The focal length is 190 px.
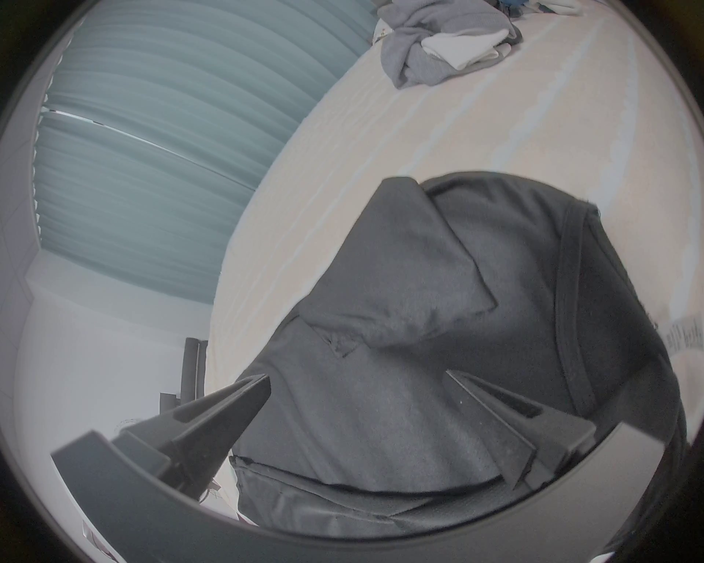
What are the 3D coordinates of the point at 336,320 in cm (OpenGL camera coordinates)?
(-1.3, -3.2, -15.8)

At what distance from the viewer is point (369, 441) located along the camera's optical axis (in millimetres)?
111

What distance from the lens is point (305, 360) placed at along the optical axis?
0.624ft

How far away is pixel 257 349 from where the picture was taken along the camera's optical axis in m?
0.31

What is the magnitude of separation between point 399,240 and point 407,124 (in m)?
0.18

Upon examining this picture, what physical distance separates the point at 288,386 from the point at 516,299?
23.1 centimetres

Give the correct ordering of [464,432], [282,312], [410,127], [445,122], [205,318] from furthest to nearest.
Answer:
[205,318] → [282,312] → [410,127] → [445,122] → [464,432]

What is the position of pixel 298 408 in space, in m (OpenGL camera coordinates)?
(-0.057, -0.135, -0.176)

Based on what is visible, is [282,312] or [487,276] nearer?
[487,276]

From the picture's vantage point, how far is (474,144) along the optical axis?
0.399ft

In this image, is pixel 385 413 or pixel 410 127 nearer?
pixel 385 413

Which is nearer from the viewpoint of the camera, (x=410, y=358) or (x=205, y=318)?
(x=410, y=358)

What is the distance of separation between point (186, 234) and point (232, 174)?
0.70 metres

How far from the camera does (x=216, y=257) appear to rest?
1591 millimetres

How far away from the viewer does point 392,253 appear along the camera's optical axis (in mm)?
139

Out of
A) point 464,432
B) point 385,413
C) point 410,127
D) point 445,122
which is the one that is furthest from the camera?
point 410,127

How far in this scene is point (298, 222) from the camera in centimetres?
32.0

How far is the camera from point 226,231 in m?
1.43

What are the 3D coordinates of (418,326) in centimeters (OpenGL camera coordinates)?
(4.1, -2.7, -11.1)

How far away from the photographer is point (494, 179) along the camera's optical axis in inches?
3.73

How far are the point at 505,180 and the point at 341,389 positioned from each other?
19.3cm

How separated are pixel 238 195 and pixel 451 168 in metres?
1.58

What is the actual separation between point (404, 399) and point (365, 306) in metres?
0.07
